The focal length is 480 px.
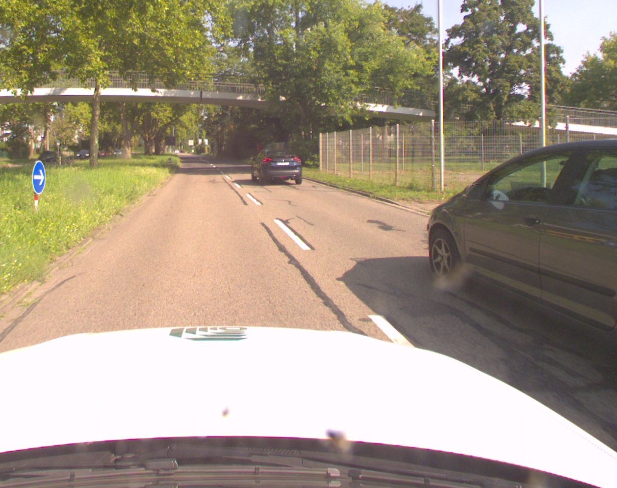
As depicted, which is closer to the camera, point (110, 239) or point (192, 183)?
point (110, 239)

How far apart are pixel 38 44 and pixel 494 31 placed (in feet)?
97.4

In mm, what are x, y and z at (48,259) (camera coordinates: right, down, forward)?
(-3365, 263, 5765)

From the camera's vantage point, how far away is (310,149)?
29.4m

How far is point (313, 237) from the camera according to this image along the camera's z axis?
840 centimetres

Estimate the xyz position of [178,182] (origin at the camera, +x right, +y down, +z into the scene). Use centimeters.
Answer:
(-639, -284, 2257)

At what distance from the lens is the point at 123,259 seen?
21.0 ft

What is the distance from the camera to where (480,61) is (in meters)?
31.6

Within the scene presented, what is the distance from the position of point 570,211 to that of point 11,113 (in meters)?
69.8

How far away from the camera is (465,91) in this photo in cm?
3187

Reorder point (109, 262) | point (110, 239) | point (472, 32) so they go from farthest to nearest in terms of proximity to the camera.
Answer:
point (472, 32)
point (110, 239)
point (109, 262)

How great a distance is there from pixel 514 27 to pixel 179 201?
31020 mm

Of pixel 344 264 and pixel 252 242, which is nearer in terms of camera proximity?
pixel 344 264

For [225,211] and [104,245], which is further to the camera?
[225,211]

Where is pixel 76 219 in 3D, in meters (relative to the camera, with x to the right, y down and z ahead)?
(-4.13, -0.34, 7.92)

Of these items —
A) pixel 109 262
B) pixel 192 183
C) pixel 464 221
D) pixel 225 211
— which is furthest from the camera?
pixel 192 183

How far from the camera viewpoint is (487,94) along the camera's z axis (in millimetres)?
34710

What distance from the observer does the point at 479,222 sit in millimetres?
5035

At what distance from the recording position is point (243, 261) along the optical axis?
6.73 metres

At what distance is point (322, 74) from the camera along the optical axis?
25783mm

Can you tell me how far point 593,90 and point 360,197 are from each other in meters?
41.7

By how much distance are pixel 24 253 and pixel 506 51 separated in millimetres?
37048

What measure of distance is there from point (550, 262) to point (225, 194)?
43.7 ft
